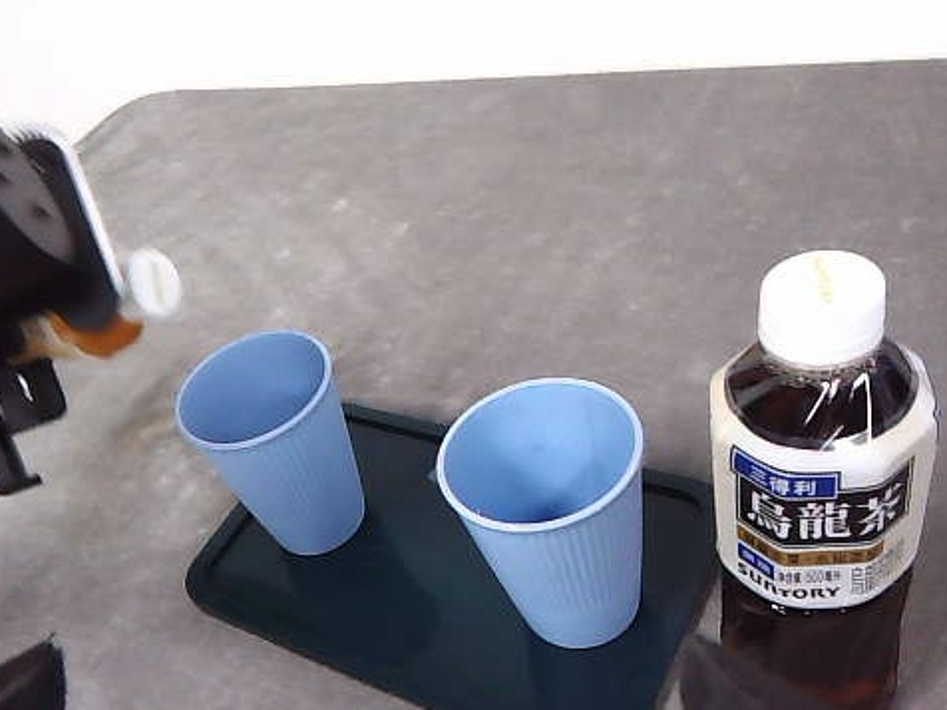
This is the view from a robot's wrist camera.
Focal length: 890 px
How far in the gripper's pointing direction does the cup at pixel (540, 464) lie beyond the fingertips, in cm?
27.9 cm
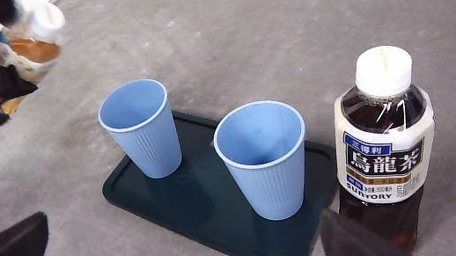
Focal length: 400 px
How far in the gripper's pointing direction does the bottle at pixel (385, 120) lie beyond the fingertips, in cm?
12.8 cm
